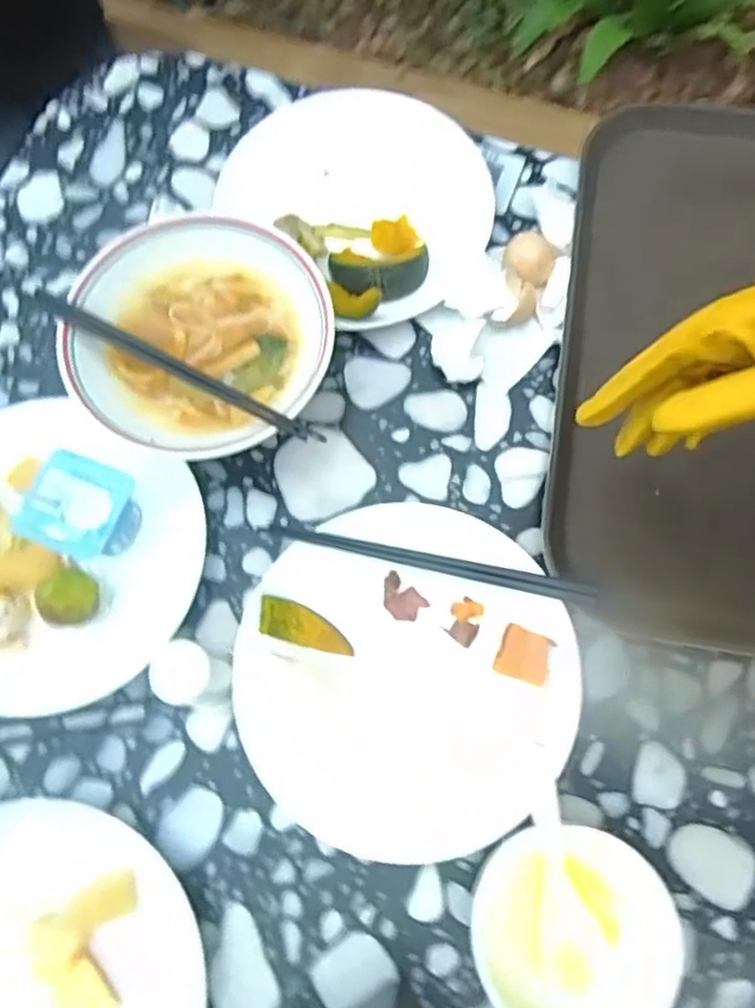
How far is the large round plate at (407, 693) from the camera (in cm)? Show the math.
Endpoints: (407, 503), (407, 865)
Real span ≈ 24.5 cm
Apparent span = 865 − 503 = 362 px
Focal length ≈ 710 px
Distance = focal length × real span / apparent span = 710 × 24.5 / 362 = 48.1 cm
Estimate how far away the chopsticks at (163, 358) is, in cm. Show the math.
Endpoints: (34, 294), (324, 441)
Real span ≈ 22.3 cm
Apparent span = √((324 − 34)² + (441 − 294)²) = 325 px
Distance = focal length × real span / apparent span = 710 × 22.3 / 325 = 48.7 cm
